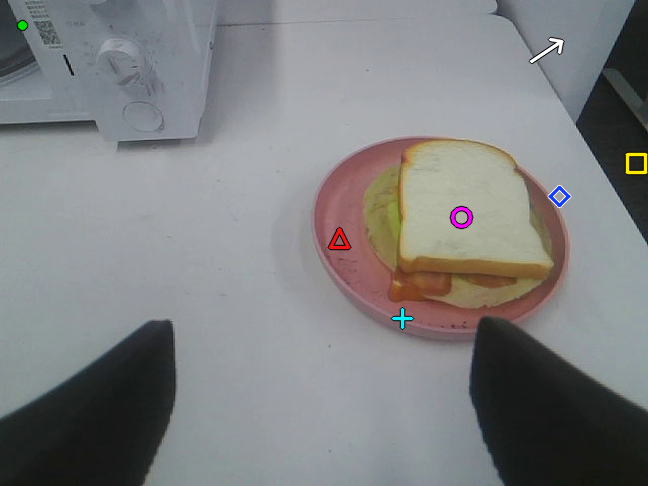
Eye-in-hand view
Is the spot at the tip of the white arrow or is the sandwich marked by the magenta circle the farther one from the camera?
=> the spot at the tip of the white arrow
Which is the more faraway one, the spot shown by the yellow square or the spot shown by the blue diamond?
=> the spot shown by the yellow square
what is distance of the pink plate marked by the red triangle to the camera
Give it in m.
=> 0.441 metres
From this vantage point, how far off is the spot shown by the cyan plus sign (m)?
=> 0.370 metres
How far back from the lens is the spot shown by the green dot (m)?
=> 0.414 metres
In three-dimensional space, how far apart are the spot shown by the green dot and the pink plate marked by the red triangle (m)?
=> 0.313 metres
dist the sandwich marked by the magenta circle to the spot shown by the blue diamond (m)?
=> 0.147 metres
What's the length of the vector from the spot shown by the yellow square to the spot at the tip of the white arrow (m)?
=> 1.270 metres
